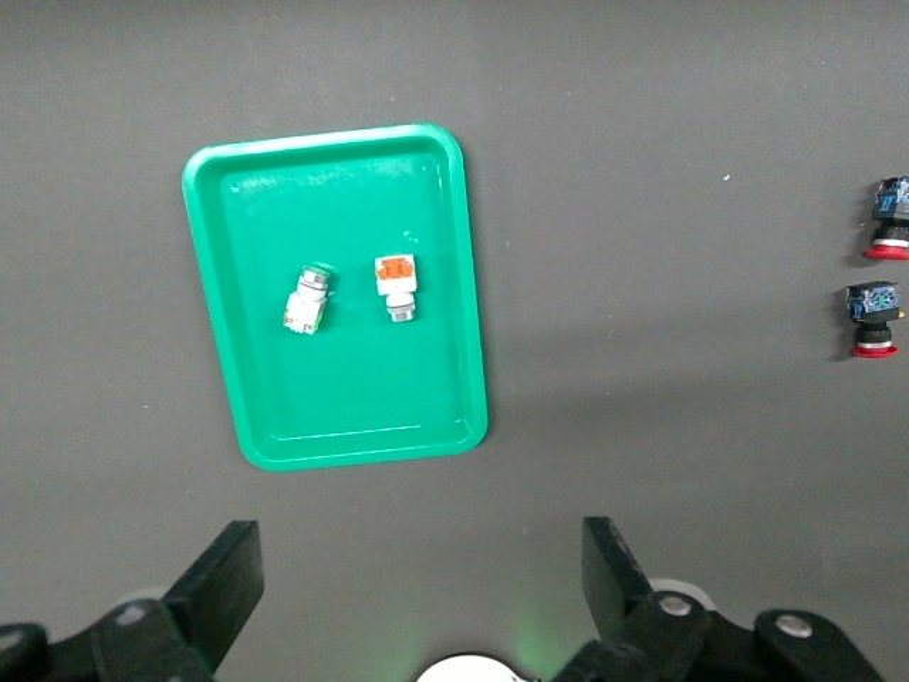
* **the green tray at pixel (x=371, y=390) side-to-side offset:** 8 cm to the left.
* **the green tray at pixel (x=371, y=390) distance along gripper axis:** 43 cm.
